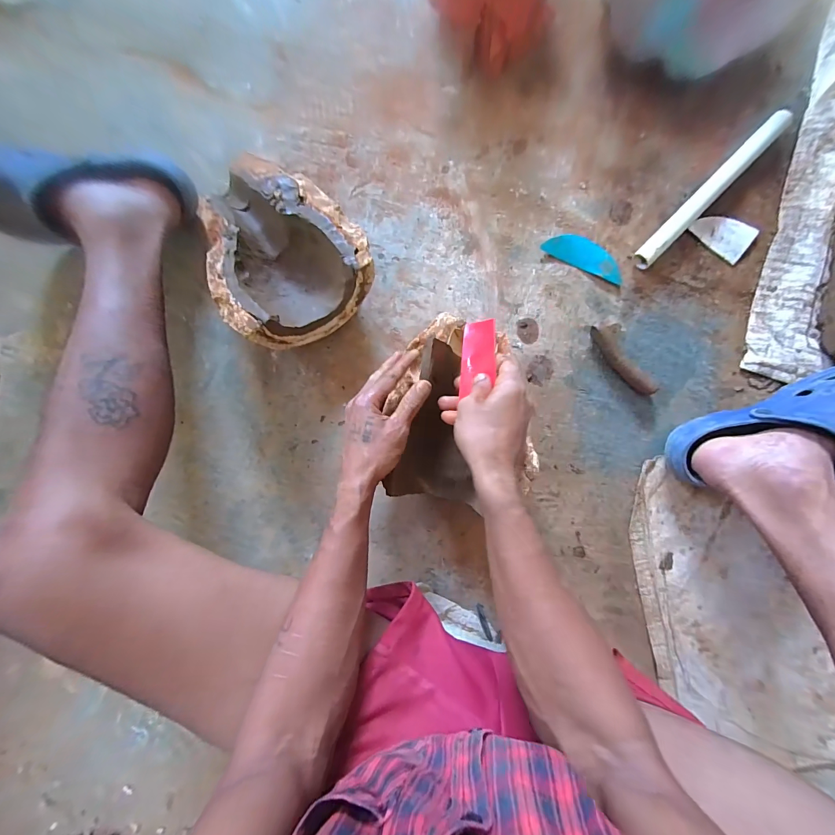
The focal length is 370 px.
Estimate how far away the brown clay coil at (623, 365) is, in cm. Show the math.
Edges: (590, 328), (652, 395)
Real size ≈ 12.5 cm
Apparent size = √((652 − 590)² + (395 − 328)²) = 91 px
Depth = focal length × real size ÷ apparent size = 370 × 12.5 ÷ 91 = 50.8 cm
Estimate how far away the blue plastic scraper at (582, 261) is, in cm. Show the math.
Edges: (541, 245), (622, 280)
Real size ≈ 12.3 cm
Apparent size = √((622 − 541)² + (280 − 245)²) = 88 px
Depth = focal length × real size ÷ apparent size = 370 × 12.3 ÷ 88 = 51.7 cm
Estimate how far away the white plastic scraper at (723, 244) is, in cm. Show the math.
Edges: (696, 220), (743, 255)
Real size ≈ 8.2 cm
Apparent size = √((743 − 696)² + (255 − 220)²) = 59 px
Depth = focal length × real size ÷ apparent size = 370 × 8.2 ÷ 59 = 51.4 cm
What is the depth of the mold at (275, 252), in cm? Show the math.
Edges: (275, 164), (275, 350)
Real size ≈ 23.9 cm
Apparent size = 350 − 164 = 186 px
Depth = focal length × real size ÷ apparent size = 370 × 23.9 ÷ 186 = 47.5 cm
